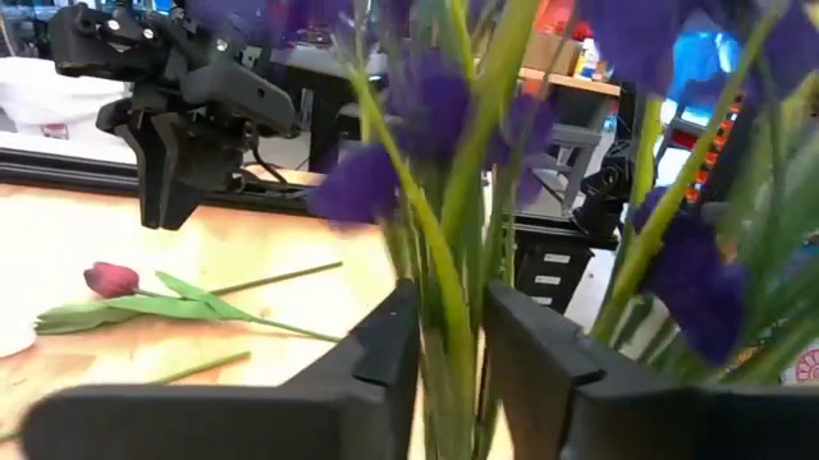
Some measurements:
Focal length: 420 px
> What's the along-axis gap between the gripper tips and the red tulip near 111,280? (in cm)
22.8 cm
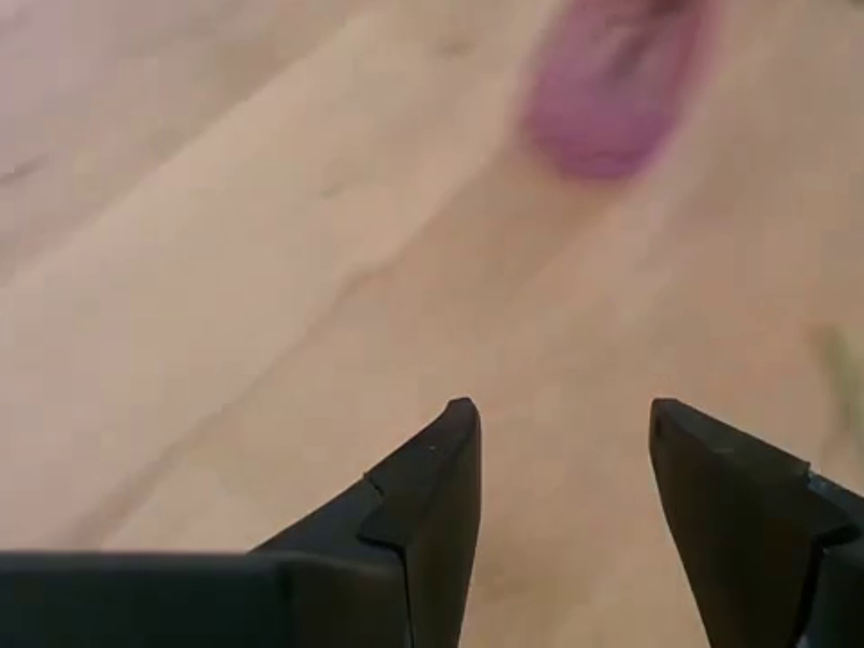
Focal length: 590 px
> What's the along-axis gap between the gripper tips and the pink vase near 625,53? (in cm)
22.2 cm
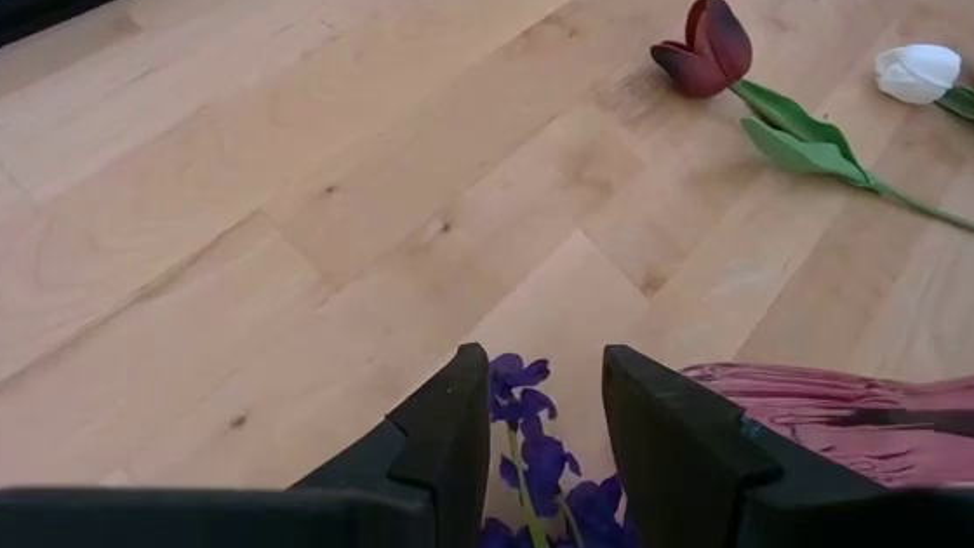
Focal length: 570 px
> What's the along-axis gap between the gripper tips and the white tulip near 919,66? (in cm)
26.4 cm
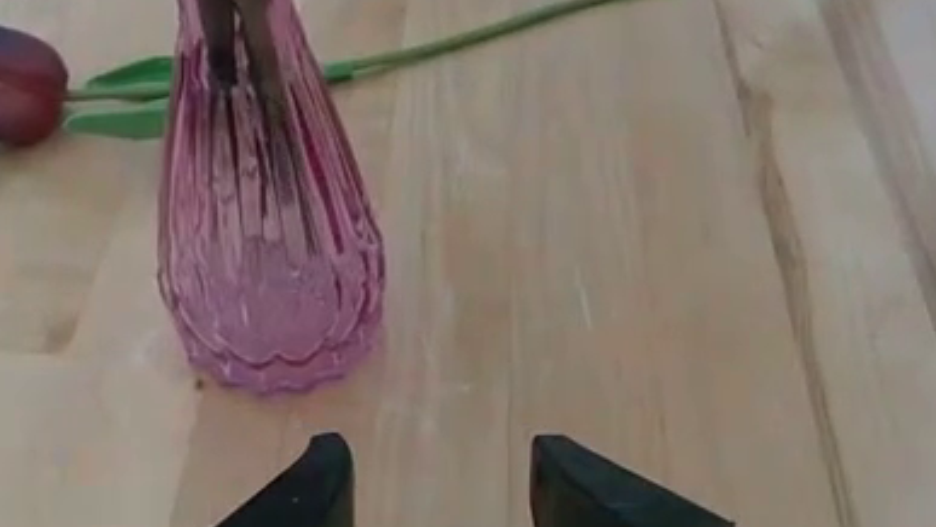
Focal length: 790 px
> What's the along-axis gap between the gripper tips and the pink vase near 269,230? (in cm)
10.4 cm
